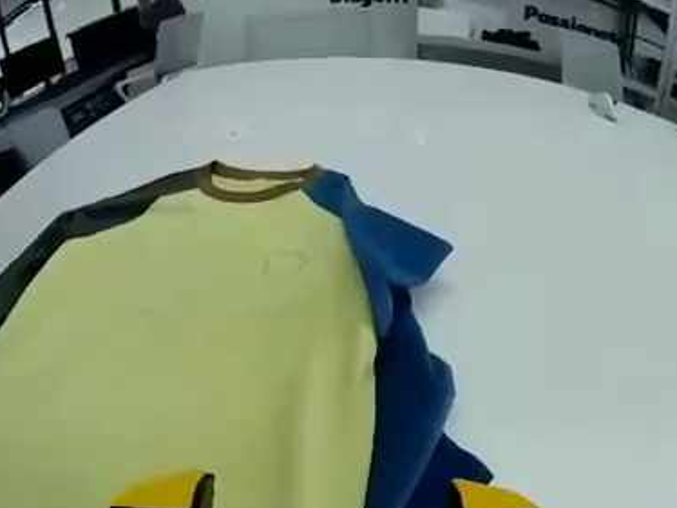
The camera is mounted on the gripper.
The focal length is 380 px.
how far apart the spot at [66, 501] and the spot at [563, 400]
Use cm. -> Roughly 30.7 centimeters.
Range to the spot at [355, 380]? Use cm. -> Roughly 19.4 centimeters.
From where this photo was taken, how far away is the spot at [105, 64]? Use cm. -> Roughly 219.8 centimeters.
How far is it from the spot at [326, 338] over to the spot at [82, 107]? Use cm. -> Roughly 235.5 centimeters.
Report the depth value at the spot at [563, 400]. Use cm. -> Roughly 19.1 centimeters.
